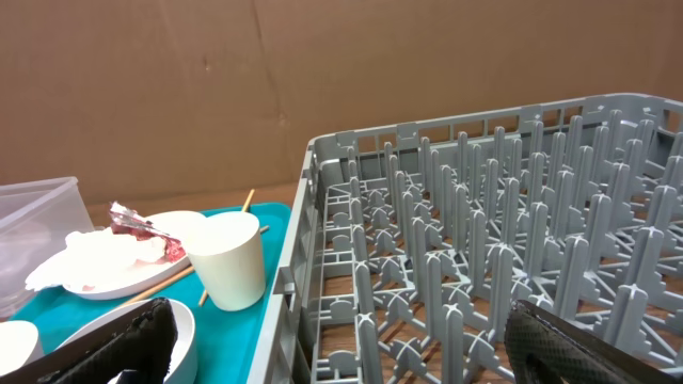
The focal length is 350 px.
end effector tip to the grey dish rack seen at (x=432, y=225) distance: 0.359m
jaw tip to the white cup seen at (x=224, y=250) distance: 0.245m
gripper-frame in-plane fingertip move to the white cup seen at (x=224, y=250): 0.105m left / 0.109m down
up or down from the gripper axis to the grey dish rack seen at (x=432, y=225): down
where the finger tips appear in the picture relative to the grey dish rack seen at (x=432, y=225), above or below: below
